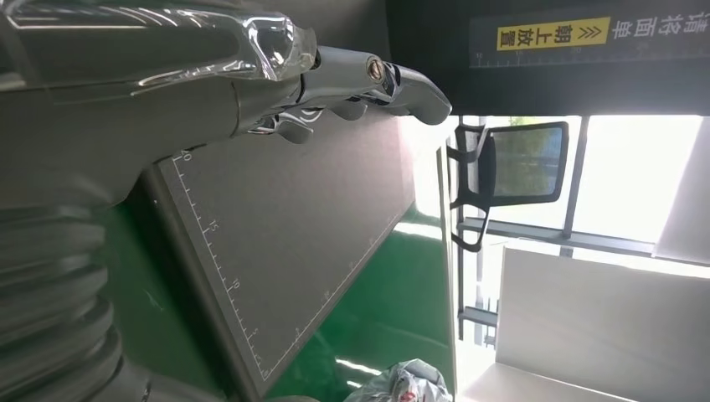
What's the distance from my viewpoint to the surface at column 125, row 209? [inches] Digits only.
7.4

